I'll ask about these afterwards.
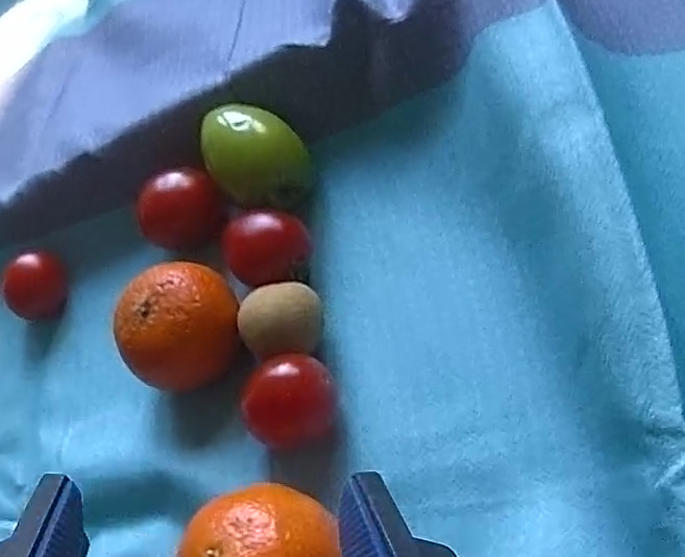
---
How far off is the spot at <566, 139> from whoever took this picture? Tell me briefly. Approximately 161mm.
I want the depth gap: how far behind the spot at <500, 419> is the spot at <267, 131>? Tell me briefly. 47mm more distance.
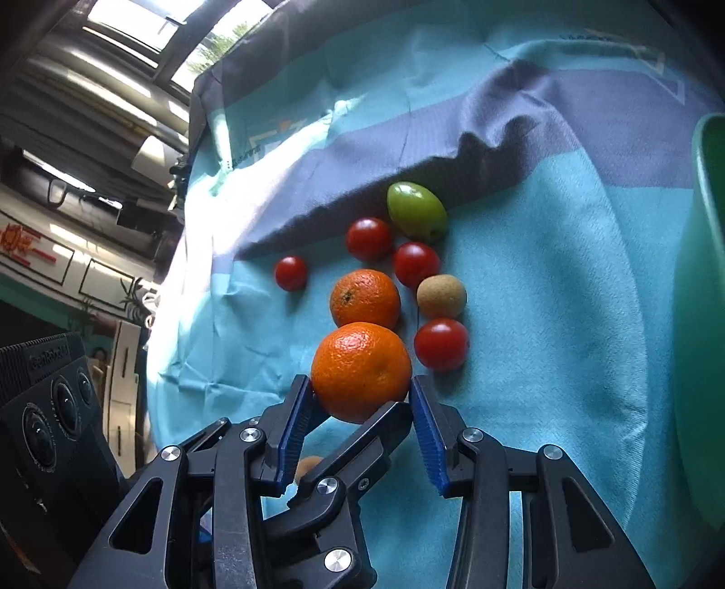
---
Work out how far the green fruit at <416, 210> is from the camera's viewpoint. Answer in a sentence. It's roughly 158mm from the lens.
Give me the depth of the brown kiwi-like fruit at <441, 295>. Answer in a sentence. It's about 139mm away.
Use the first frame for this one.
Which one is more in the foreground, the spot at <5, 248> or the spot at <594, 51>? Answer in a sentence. That would be the spot at <594, 51>.
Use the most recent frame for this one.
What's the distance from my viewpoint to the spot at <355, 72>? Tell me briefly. Roughly 302mm.
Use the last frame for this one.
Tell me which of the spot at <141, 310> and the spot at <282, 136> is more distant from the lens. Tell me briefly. The spot at <141, 310>.
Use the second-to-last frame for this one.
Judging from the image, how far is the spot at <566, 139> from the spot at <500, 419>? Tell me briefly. approx 76mm
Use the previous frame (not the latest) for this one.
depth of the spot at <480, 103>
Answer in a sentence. It's 195mm away.
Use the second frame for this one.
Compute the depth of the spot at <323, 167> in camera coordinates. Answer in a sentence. I'd estimate 269mm.
